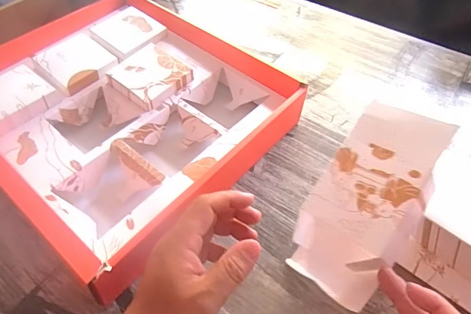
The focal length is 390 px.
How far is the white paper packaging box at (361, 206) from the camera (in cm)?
37.6
